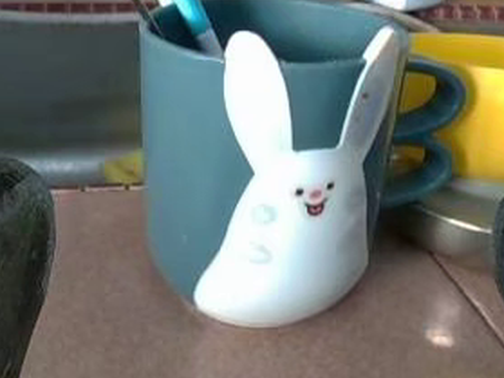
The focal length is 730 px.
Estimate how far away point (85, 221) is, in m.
0.297
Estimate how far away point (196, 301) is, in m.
0.234
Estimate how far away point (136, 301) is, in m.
0.251
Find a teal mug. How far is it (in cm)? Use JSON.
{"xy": [270, 138], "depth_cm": 19.7}
